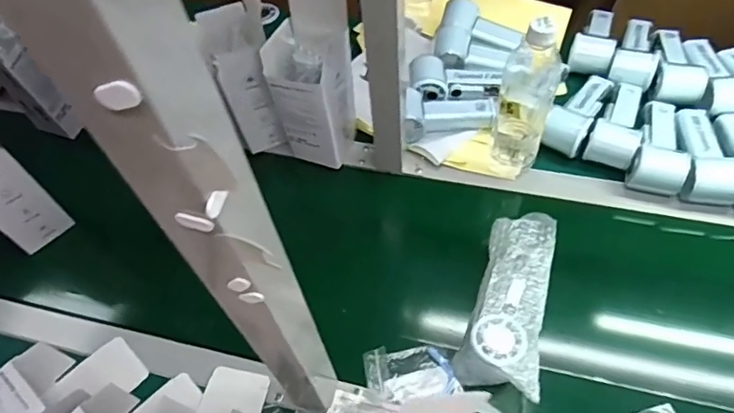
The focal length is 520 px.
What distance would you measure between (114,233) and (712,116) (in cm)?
89.2

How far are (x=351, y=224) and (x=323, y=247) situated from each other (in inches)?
2.60

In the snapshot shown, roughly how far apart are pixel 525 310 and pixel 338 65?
355 mm

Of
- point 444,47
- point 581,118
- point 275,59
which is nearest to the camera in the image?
point 275,59

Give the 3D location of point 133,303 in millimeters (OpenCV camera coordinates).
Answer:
(-405, 168, 884)

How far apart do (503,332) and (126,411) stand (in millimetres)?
420

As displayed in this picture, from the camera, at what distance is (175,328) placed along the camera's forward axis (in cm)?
95.2

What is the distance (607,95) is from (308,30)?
17.22 inches

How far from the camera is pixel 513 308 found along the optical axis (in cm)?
54.6

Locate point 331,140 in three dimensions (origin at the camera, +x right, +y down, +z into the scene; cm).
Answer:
(-4.7, -8.7, 69.8)

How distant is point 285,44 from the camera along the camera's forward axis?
2.060ft

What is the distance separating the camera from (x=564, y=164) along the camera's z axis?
71.7 centimetres

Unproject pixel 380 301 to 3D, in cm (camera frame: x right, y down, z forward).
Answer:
(2.5, 18.3, 98.0)

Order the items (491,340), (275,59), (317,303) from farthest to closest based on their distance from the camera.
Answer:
(317,303), (275,59), (491,340)

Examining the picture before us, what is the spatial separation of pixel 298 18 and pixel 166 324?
61.8cm

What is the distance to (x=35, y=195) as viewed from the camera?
2.179 feet

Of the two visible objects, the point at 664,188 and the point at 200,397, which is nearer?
the point at 200,397

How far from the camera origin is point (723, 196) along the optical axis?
2.090 feet

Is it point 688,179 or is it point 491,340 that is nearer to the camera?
point 491,340

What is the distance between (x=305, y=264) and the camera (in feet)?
3.010

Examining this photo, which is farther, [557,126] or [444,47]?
[444,47]

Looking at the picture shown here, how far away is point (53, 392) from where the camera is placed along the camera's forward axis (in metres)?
0.578

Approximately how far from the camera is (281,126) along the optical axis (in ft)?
2.315
